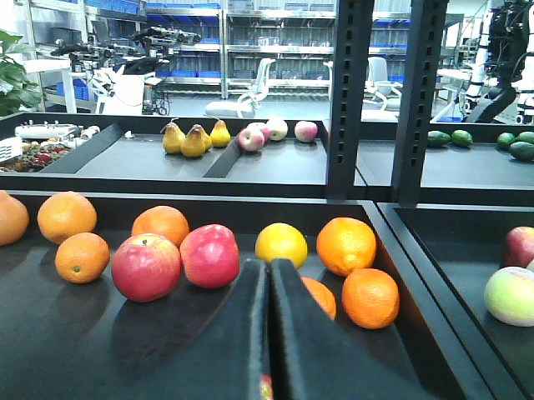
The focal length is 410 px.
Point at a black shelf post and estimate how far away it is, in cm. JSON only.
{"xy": [427, 21], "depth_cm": 68.9}
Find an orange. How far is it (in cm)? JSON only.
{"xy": [370, 293], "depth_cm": 53.0}
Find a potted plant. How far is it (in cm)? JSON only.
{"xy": [19, 92], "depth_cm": 227.8}
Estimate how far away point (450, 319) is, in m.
0.478
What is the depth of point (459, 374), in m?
0.403
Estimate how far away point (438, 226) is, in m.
0.791
